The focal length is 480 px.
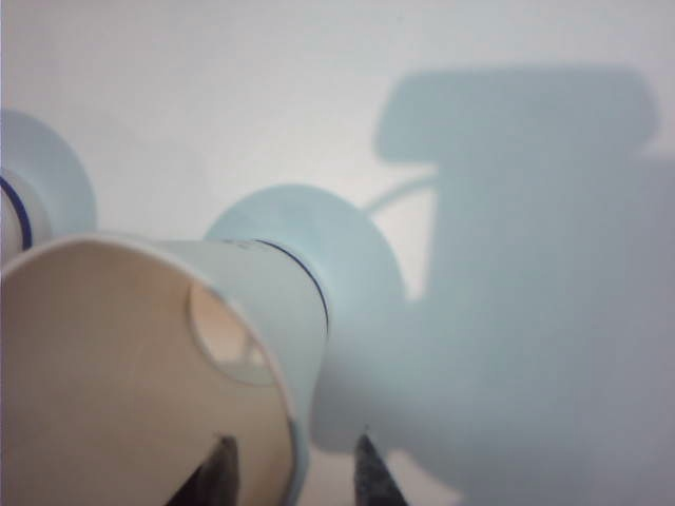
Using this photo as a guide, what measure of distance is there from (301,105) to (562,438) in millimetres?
147

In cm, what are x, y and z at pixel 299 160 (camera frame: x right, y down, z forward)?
(-1.6, -3.2, 17.0)

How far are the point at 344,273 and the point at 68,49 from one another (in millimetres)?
133

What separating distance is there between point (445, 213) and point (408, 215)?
0.041 ft

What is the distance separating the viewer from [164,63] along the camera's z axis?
174 mm

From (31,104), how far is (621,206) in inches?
8.47

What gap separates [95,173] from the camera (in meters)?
0.183

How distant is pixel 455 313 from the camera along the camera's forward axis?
0.550 feet

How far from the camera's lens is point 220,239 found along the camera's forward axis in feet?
0.575

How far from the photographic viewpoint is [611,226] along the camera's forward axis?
6.16 inches

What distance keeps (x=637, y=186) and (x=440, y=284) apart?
69 mm

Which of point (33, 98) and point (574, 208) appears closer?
point (574, 208)

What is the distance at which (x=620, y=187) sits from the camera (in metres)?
0.154

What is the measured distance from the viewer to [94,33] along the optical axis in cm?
17.7

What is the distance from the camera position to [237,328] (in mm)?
181

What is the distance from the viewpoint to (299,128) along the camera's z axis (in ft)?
0.554

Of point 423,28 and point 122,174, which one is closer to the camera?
point 423,28

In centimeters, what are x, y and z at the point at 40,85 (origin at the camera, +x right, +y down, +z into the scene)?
(-11.5, -6.3, 18.3)

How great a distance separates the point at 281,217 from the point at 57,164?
9.1 cm

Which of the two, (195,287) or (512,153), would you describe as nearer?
(512,153)

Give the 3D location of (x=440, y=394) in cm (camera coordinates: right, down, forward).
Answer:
(3.5, 5.1, 17.2)
